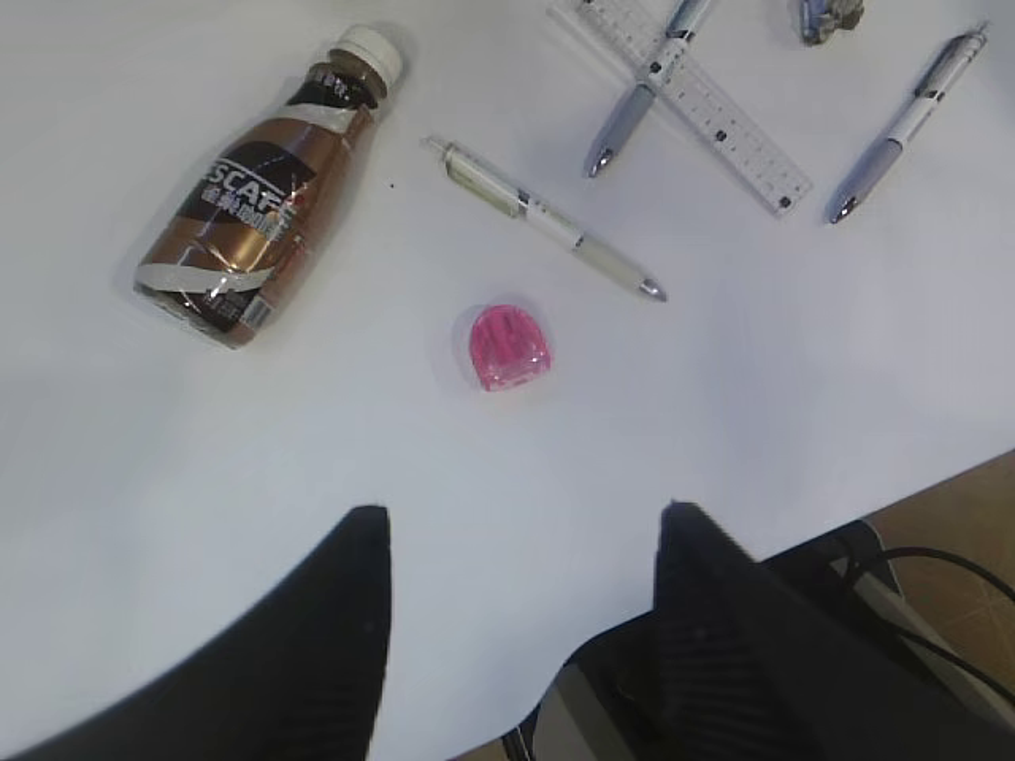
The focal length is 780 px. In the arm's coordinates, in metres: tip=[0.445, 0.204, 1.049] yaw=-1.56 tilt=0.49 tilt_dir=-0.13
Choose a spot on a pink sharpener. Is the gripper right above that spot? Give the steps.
Pink sharpener: pixel (508, 347)
Where the gripper would land: (474, 482)
Error right in the image ≈ 0.015 m
Error up in the image ≈ 0.067 m
Image right, in the arm's axes = (cos(yaw), sin(yaw)) = (cos(-1.56), sin(-1.56)) = (0.011, -1.000)
Image up, in the arm's axes = (-sin(yaw), cos(yaw)) = (1.000, 0.011)
Move = error right × image right + error up × image up = 0.015 × (0.011, -1.000) + 0.067 × (1.000, 0.011) = (0.067, -0.014) m
Goal = tip + move = (0.445, 0.204) + (0.067, -0.014) = (0.512, 0.190) m
Length of the move = √(0.067² + (-0.014)²) = 0.068 m
Lined up (within 0.02 m)? 0.068 ≥ 0.02, so no
